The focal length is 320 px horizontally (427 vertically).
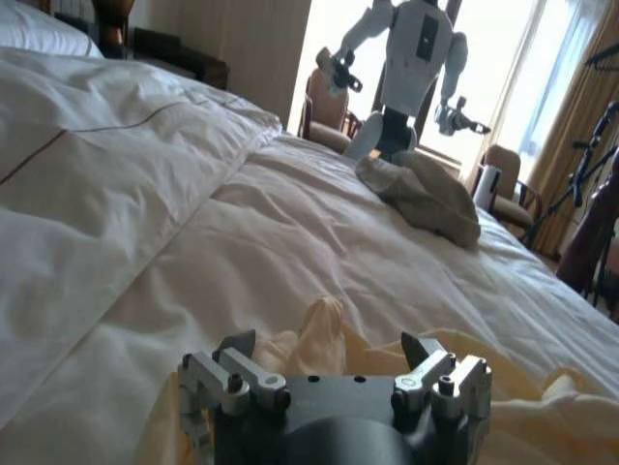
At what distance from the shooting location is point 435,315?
0.523 m

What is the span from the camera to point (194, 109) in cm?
80.2

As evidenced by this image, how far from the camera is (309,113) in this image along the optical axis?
307.4 cm

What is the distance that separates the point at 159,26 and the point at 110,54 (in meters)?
1.135

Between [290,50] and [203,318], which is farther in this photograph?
[290,50]

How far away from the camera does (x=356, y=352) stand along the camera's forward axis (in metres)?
0.355

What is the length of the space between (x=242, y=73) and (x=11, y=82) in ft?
8.666

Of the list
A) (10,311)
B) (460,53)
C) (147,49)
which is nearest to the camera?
(10,311)

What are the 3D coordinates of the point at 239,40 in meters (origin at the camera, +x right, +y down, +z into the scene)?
(-0.685, -1.343, 2.872)

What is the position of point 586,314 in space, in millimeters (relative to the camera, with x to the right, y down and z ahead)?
(656, 142, 752)

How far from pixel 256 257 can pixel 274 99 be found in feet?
9.039

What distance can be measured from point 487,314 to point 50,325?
0.650 m

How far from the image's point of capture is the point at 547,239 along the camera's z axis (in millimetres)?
4163

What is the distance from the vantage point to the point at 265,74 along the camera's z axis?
9.692ft

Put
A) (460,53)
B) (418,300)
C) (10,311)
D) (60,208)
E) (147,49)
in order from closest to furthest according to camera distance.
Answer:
(10,311) < (60,208) < (418,300) < (460,53) < (147,49)

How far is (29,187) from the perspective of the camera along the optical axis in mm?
349

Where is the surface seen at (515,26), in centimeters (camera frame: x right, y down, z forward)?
(257.3, -199.4, 397.8)

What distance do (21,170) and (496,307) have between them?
0.771m

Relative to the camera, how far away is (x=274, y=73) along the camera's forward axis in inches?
116.50

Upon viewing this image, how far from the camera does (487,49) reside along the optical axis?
4.061 meters

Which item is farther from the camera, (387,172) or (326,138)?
(326,138)

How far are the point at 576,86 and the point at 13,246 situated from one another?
5.360m

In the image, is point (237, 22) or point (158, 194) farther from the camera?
point (237, 22)
